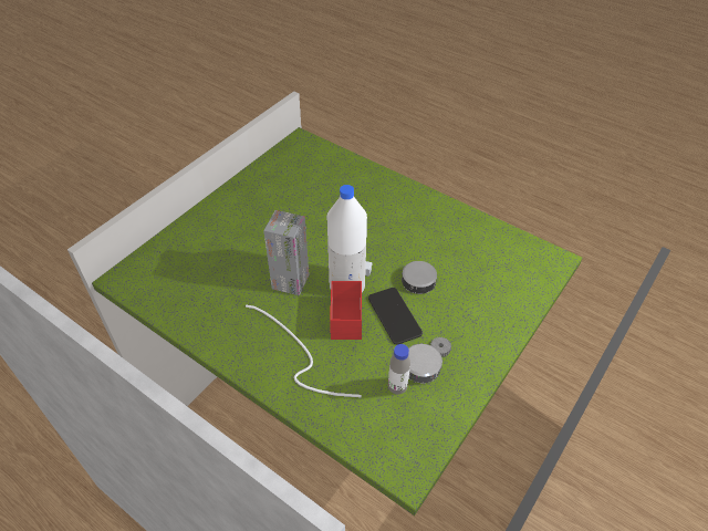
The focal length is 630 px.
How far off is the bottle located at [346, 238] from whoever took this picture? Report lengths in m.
1.36 m

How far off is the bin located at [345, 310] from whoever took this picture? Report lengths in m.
1.49 m

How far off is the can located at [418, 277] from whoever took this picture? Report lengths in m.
1.52 m

